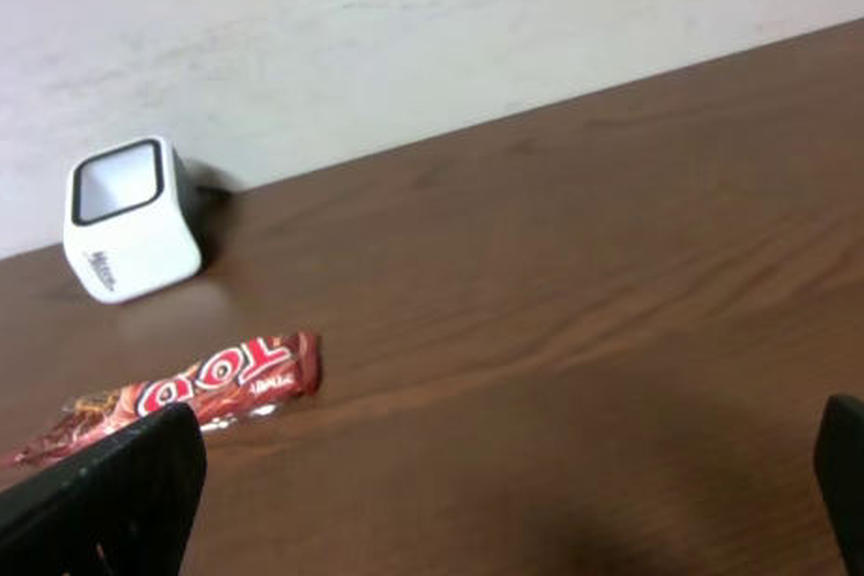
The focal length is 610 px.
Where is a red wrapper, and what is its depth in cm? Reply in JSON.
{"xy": [265, 370], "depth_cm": 33.9}
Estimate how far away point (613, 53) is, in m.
0.594
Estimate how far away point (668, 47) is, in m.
0.600
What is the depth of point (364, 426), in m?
0.315
